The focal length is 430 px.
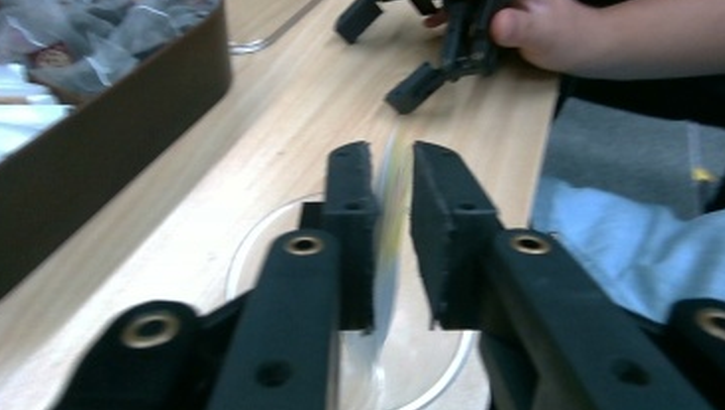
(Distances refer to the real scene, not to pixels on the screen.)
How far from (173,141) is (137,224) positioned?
62 millimetres

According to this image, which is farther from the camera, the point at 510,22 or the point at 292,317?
the point at 510,22

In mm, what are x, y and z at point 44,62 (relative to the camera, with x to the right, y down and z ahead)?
(-163, -73, 216)

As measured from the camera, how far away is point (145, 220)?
236mm

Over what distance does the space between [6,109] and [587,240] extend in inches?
14.61

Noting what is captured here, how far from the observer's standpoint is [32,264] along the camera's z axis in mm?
208

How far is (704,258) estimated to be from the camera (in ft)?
0.902

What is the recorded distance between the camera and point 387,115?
313 millimetres

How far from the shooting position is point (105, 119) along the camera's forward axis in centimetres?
21.0

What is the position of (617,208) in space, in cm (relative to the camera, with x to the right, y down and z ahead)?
(20.5, 0.3, 34.6)

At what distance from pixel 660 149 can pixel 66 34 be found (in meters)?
1.567

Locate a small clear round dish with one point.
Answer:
(268, 242)

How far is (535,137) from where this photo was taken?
0.318m

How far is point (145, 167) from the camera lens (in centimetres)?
25.4

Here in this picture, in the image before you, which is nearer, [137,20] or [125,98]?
[125,98]

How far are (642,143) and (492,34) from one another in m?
1.338

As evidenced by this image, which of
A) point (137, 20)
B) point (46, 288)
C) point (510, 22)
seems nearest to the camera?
point (46, 288)

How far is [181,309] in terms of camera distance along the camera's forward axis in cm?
6.6
